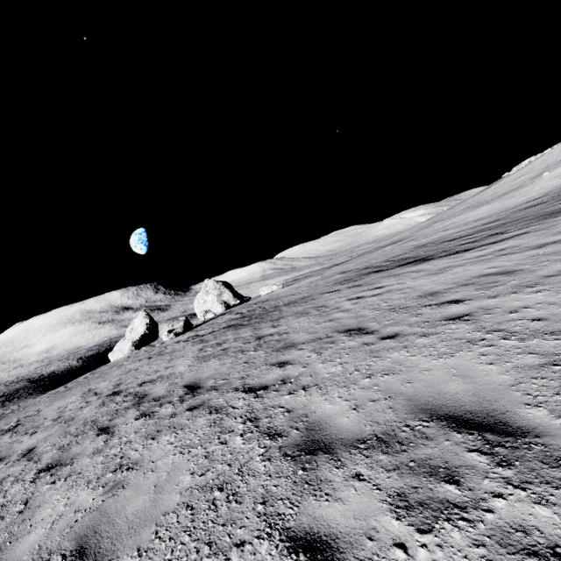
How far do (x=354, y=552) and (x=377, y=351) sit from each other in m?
3.41

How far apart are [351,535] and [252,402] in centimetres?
287

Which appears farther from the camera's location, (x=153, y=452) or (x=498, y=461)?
(x=153, y=452)

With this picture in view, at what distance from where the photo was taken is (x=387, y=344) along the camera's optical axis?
5.35m

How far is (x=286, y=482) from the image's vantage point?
9.57ft

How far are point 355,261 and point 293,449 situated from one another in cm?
2527

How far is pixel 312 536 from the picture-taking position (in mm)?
2289

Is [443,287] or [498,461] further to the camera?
[443,287]

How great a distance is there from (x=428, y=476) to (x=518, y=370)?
196cm

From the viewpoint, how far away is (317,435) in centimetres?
348

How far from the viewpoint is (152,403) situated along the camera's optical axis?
264 inches

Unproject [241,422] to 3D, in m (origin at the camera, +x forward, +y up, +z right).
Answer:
(4.35, -2.21, -0.61)

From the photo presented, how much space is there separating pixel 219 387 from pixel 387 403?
378 centimetres

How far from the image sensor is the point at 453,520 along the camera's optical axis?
2.06 meters

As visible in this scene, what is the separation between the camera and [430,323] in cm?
565

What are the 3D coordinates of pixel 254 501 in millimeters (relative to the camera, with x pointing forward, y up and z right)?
(2811, -2218, -259)

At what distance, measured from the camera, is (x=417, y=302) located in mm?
7207

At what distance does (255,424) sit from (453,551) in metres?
2.78

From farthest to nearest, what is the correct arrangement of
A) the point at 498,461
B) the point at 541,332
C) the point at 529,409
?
the point at 541,332, the point at 529,409, the point at 498,461

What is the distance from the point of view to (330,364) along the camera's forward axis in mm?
5324

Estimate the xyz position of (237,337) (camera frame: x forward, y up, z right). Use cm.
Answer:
(1073, -220, -163)

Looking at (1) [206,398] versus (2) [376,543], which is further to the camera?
(1) [206,398]

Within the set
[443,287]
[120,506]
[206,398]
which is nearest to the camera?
[120,506]
